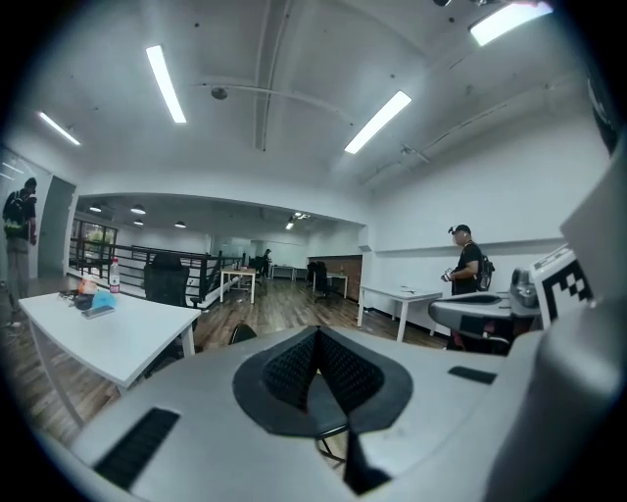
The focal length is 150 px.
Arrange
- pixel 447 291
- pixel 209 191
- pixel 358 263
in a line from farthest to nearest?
pixel 358 263 > pixel 209 191 > pixel 447 291

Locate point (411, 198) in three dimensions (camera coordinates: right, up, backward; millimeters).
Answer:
(1939, 1111, -2623)

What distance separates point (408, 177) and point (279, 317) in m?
3.919

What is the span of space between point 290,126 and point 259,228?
12.880 feet

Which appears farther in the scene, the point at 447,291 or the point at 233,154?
the point at 233,154

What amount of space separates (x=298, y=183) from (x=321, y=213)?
84.7 centimetres

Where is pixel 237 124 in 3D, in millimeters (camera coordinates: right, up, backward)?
(-1542, 2513, -2134)

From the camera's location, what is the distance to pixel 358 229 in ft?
14.521

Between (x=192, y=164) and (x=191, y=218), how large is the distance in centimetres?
307.4

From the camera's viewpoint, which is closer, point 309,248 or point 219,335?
point 219,335

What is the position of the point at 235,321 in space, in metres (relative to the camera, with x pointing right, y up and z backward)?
(-1.374, -1.156, -2.196)

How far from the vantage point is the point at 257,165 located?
2813 mm

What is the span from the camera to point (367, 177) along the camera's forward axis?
3335 millimetres

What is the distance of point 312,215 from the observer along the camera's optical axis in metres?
3.302

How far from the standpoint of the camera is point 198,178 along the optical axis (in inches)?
94.75

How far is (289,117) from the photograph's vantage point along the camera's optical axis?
2.045 m

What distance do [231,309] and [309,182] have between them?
320.8 centimetres

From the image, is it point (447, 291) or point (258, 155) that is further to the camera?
point (258, 155)

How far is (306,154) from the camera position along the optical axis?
2.992m

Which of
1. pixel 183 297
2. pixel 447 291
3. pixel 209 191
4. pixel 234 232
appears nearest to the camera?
pixel 183 297

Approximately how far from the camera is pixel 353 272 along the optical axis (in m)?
4.514

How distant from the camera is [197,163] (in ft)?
7.795

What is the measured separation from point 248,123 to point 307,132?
1165 mm
